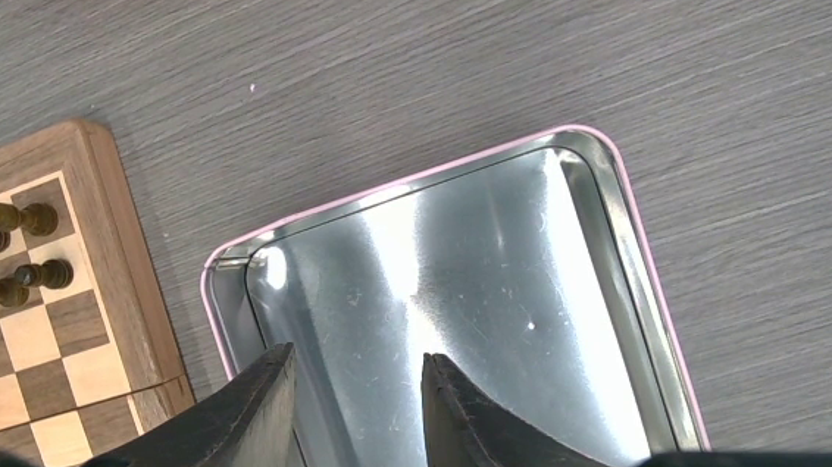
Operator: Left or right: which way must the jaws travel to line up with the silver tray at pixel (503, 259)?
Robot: Right
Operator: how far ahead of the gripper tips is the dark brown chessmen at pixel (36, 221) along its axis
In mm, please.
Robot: 132 mm
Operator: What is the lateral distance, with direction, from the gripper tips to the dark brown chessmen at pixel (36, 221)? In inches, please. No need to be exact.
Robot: Left 7 in
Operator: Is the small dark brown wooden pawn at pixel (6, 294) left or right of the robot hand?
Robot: Left
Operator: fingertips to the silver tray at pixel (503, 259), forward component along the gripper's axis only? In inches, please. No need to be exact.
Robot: 4 in
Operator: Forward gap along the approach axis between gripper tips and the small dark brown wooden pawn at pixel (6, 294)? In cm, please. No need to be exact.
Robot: 11 cm
